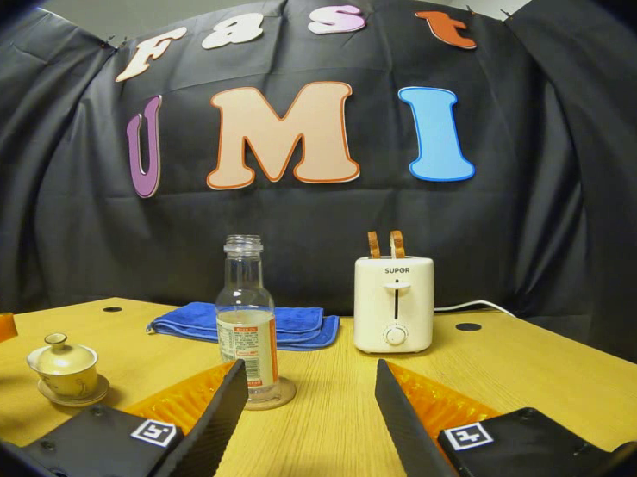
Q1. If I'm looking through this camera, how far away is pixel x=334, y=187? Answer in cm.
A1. Looks like 62.2 cm.

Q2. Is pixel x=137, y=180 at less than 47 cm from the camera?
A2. No.

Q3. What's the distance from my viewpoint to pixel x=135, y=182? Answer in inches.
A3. The camera is 27.1 in from pixel x=135, y=182.

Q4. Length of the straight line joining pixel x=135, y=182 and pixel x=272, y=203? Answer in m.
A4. Estimated: 0.458 m.

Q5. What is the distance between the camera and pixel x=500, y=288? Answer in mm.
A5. Somewhere near 570 mm.

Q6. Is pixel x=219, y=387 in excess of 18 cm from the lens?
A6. No.

